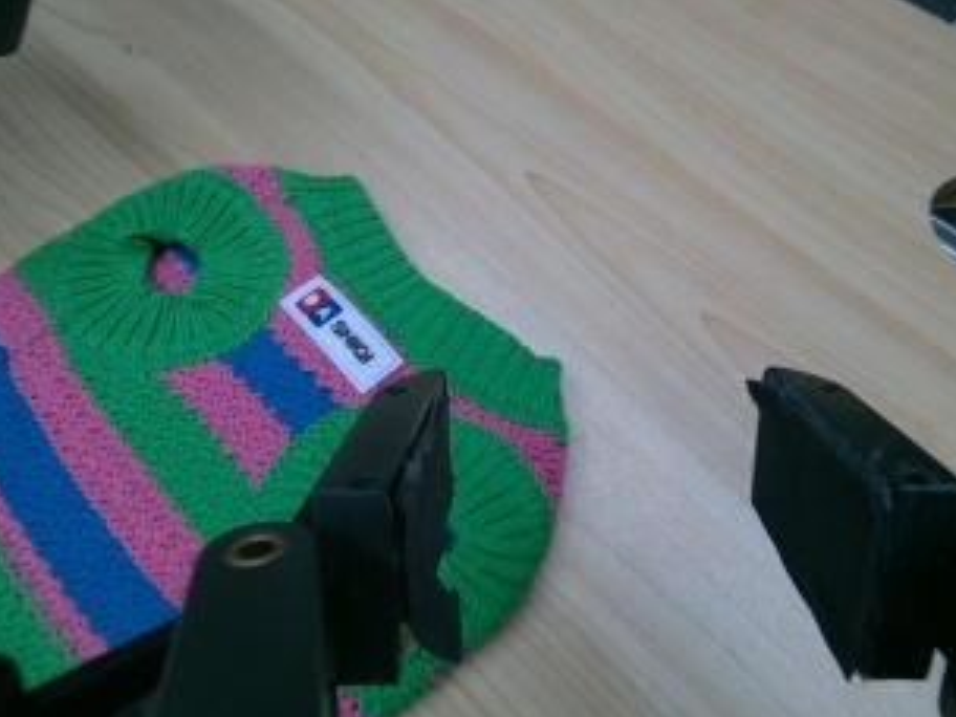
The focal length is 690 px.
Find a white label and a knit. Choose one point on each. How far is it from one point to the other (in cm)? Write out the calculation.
White label: at (319, 306), depth: about 18.6 cm
Knit: at (124, 400), depth: about 17.4 cm
Gap across the image: about 5.3 cm
Depth gap = 18.6 - 17.4 = 1.2 cm
Total distance = sqrt(gap across the image^2 + depth gap^2) = sqrt(5.3^2 + 1.2^2) = 5.4 cm
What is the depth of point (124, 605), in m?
0.15
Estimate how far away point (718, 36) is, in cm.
26.5
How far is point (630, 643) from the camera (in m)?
0.16
